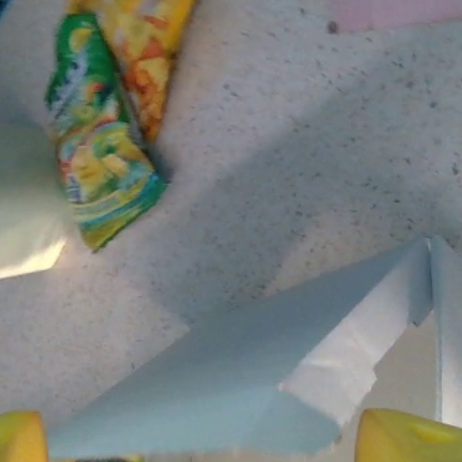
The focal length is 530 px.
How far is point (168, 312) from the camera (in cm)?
43.6
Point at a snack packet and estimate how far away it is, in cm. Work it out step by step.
Position in the image: (111, 180)
Edge pixels: (55, 44), (128, 223)
Size in the image = √((128 − 55)² + (223 − 44)²) = 193 px
Physical size ≈ 16.3 cm
Distance from the camera = focal length × physical size ÷ size in the image = 530 × 16.3 ÷ 193 = 44.8 cm
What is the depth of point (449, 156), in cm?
27.5
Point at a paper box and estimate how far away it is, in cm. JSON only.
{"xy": [239, 416], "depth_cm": 15.8}
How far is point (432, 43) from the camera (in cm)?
27.5
